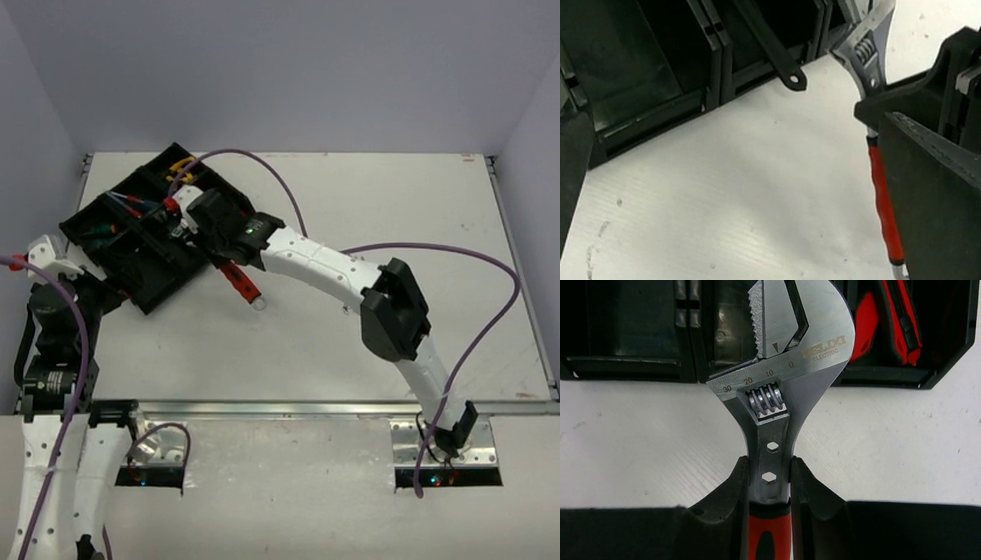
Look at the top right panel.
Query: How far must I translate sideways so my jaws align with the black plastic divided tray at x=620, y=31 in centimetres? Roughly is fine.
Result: Left by 11 centimetres
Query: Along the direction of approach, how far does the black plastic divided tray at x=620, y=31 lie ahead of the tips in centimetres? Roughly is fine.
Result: 21 centimetres
